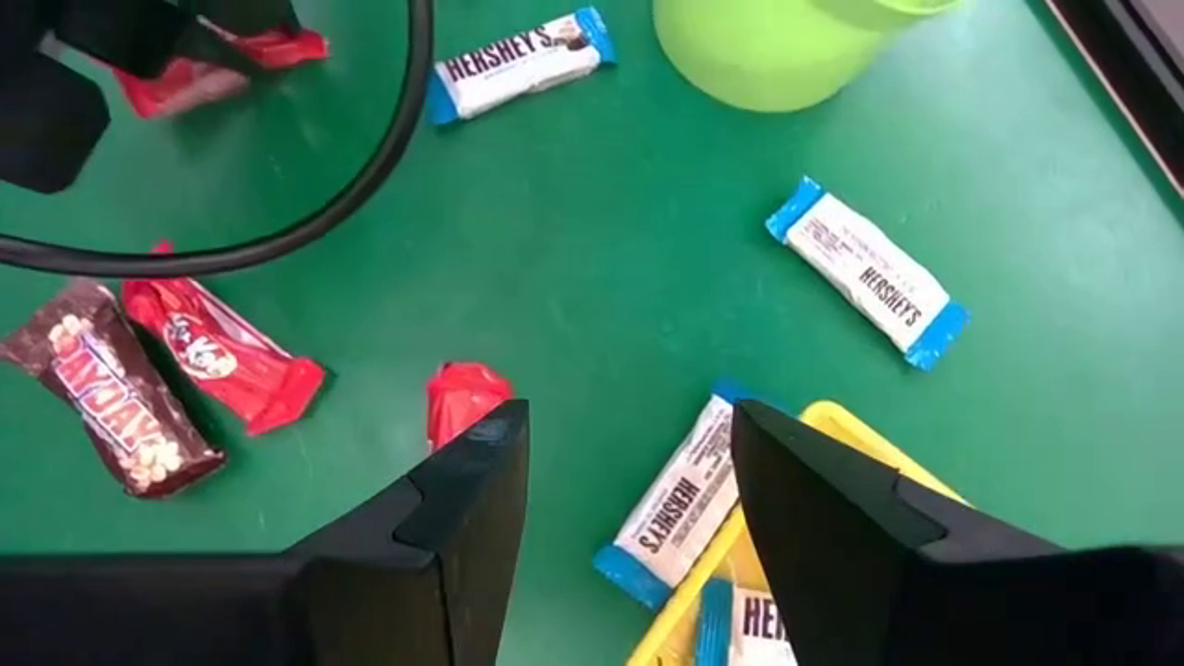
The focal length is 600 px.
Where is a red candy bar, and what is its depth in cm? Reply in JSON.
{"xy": [265, 382], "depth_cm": 23.0}
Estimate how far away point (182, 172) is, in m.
0.263
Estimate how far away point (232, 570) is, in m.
0.034
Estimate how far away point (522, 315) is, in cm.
25.8
